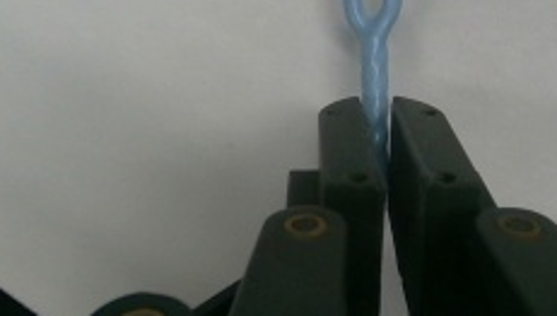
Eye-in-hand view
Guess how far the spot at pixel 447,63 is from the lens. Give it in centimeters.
11.9 centimeters
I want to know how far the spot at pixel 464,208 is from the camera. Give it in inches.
2.8 inches
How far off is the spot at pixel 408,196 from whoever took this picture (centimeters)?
7.8 centimeters
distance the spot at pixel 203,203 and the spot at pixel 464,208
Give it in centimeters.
7.2 centimeters
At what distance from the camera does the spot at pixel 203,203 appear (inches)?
5.1 inches
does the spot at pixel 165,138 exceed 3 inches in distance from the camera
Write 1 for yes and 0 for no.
1
